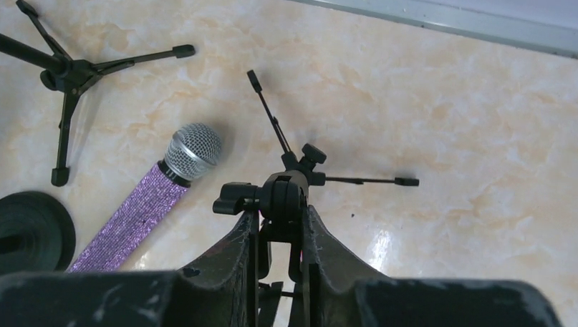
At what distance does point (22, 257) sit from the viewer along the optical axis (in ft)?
1.10

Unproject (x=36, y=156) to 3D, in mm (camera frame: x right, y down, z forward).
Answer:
(-291, -8, 356)

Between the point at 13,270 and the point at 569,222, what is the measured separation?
1.893 ft

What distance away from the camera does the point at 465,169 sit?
0.30 meters

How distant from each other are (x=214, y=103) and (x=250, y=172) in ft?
0.28

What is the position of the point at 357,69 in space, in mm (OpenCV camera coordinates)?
(70, -98, 320)

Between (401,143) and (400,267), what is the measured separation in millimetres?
126

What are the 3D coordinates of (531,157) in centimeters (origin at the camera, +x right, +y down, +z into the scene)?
(23.8, -0.6, 29.9)

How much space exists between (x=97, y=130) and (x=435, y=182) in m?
0.37

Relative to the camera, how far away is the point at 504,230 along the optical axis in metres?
0.30

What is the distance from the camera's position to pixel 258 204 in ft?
0.44

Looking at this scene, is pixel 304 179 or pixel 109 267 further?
pixel 109 267

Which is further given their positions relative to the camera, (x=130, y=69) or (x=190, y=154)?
(x=130, y=69)

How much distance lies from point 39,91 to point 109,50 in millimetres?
98

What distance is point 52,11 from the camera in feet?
1.18

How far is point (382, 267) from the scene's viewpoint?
0.31 m

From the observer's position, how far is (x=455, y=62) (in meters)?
0.31

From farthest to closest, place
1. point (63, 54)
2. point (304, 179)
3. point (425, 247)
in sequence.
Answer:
point (63, 54) → point (425, 247) → point (304, 179)

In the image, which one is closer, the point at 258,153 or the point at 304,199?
the point at 304,199

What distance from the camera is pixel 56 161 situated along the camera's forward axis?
35.4 cm

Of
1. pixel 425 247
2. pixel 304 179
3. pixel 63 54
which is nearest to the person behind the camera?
pixel 304 179

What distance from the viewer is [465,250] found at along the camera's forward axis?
0.30m

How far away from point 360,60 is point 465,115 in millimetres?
118
